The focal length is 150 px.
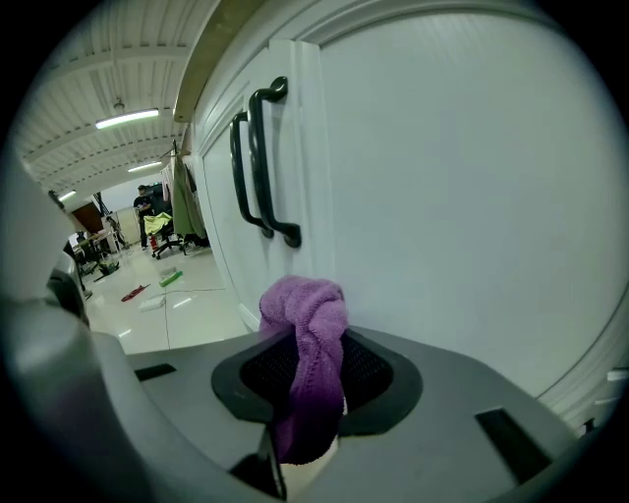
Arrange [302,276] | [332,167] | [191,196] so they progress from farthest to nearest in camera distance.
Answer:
[191,196] > [302,276] > [332,167]

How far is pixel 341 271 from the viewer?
0.094m

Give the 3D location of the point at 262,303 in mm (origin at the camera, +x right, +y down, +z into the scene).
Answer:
(-44, 40, 113)

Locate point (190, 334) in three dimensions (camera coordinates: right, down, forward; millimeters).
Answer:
(-602, 386, 525)

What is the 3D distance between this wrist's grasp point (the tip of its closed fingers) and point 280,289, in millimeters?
33

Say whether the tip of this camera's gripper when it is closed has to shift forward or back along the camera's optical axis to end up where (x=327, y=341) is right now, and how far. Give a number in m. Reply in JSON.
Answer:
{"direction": "back", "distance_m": 0.028}

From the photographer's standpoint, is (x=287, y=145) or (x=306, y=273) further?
(x=306, y=273)

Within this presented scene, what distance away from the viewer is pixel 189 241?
5.550 ft

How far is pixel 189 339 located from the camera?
1.635ft

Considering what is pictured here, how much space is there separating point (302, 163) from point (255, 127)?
0.114 feet

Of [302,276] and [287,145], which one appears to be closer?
[287,145]

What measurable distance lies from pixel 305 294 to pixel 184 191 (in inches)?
83.87

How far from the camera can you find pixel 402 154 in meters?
0.051

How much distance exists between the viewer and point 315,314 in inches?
3.52

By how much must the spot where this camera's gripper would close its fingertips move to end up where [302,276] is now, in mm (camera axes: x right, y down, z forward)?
(-5, -34, 12)

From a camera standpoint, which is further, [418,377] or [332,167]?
[332,167]

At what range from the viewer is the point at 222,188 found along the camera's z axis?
185 millimetres

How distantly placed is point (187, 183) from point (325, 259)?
2221 millimetres

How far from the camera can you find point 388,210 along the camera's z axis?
0.209ft

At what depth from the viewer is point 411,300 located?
0.070 meters

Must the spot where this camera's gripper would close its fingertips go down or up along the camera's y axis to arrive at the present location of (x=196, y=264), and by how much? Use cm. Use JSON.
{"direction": "down", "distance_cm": 6.5}

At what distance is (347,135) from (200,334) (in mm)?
848

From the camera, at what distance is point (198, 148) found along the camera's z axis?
0.701 ft

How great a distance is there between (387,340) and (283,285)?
3.23 inches

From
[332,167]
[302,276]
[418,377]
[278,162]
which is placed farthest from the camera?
[302,276]

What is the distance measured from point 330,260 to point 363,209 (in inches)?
1.51

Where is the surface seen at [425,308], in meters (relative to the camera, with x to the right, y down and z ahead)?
(0.057, 0.029, 0.066)
